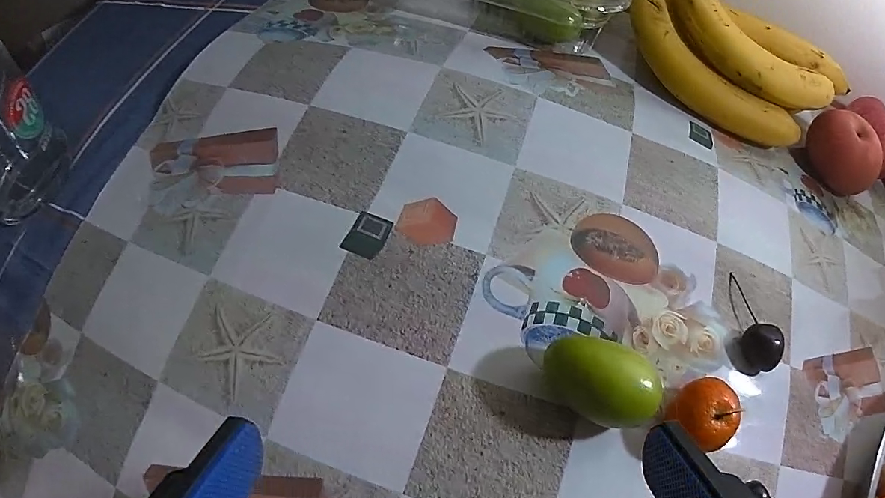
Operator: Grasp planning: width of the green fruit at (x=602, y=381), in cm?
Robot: around 3.5cm
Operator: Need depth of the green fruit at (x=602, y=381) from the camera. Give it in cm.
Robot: around 18.1cm
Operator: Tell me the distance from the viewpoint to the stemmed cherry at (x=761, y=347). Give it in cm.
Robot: around 20.9cm
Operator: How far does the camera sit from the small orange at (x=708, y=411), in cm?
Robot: around 18.1cm
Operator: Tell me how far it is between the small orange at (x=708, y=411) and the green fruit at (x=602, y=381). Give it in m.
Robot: around 0.058m
